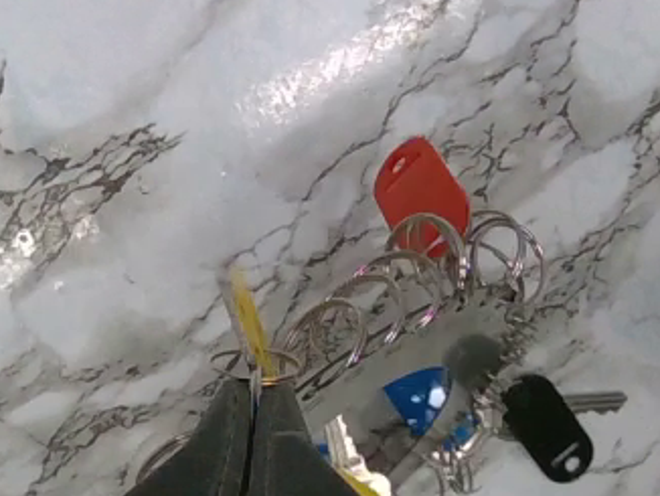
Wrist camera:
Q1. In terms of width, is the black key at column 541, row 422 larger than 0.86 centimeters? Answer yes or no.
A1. yes

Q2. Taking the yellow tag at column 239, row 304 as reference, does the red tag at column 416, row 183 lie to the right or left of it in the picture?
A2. right

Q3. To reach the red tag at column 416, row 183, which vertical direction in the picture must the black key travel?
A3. up

